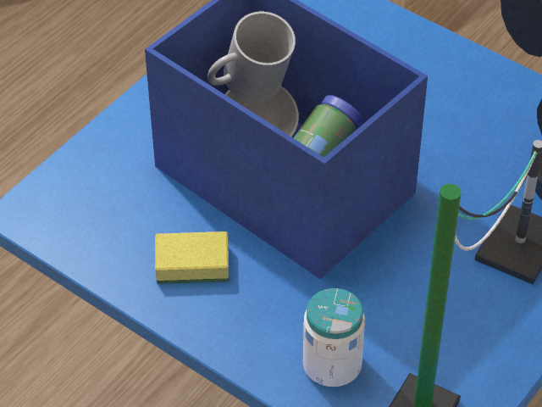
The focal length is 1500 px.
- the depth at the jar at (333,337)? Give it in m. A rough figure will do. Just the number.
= 1.8
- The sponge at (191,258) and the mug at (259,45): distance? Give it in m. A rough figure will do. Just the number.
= 0.3
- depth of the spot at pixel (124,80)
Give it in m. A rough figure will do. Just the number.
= 3.4
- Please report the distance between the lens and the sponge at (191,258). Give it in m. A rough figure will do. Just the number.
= 1.9
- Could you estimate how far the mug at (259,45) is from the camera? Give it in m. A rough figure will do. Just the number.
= 2.0
